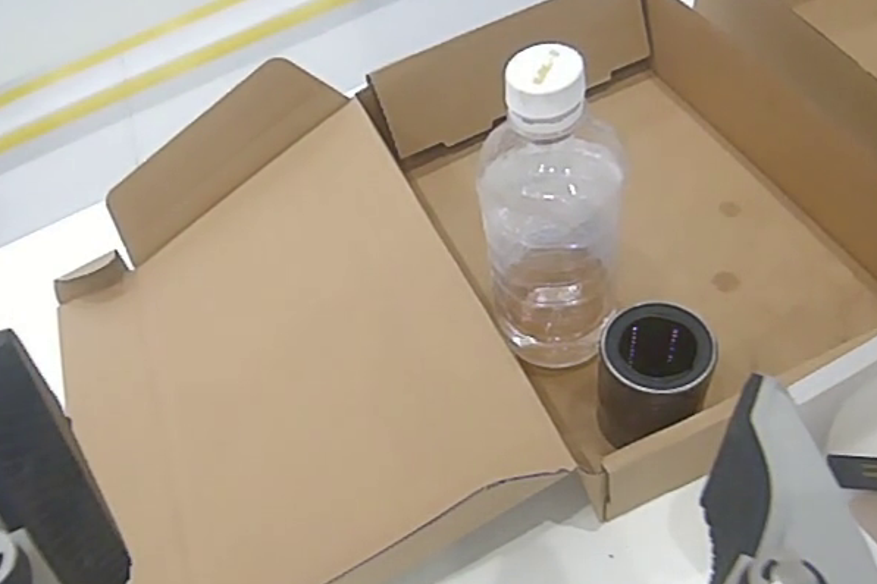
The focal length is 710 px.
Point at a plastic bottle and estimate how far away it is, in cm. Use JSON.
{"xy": [550, 163], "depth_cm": 29.2}
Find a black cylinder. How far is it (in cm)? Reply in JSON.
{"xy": [660, 351], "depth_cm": 33.8}
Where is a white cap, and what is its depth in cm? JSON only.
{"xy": [542, 77], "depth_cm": 26.3}
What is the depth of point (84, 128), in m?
2.154
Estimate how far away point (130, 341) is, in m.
0.478
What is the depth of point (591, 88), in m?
0.517
